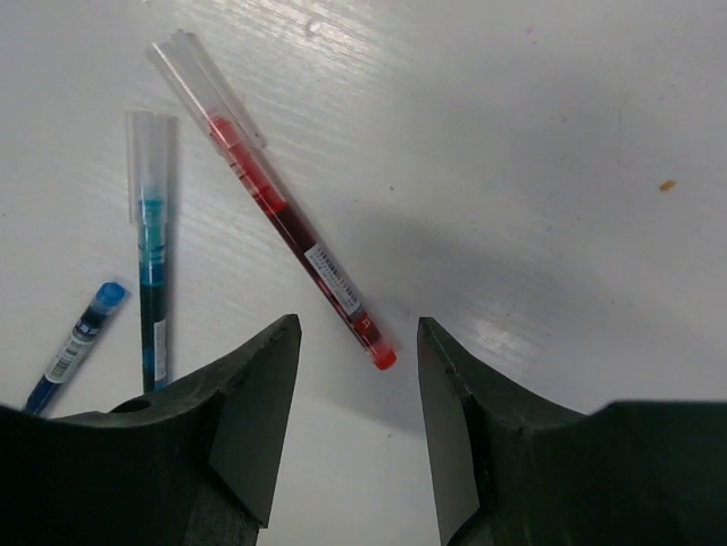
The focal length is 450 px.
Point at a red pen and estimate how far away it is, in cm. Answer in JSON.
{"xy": [285, 222], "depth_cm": 16.1}
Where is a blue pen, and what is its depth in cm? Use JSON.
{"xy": [74, 347], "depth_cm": 19.0}
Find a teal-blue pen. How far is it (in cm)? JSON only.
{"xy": [151, 274], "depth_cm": 17.3}
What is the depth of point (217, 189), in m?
0.16
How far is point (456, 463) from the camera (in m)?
0.08
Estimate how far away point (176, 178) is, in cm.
16.3
